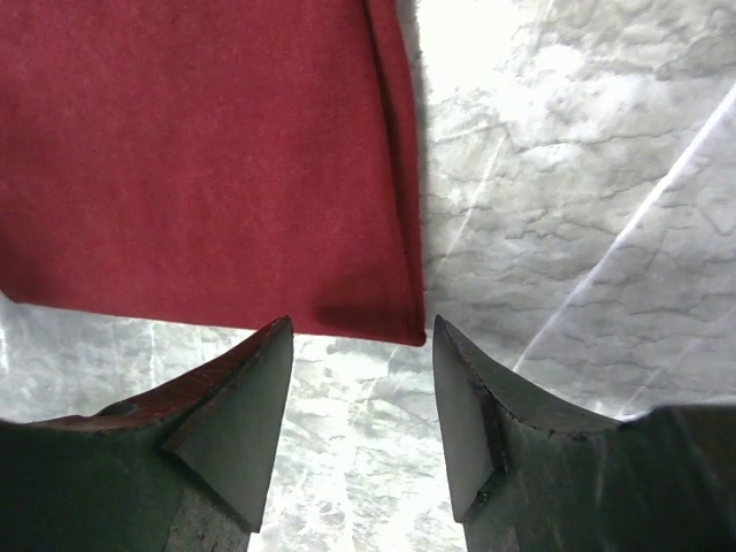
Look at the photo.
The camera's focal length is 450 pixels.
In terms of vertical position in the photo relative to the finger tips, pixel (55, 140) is further up.
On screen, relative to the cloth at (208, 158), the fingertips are lower.
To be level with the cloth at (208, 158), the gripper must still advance 2.1 inches.
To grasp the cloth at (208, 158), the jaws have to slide left.
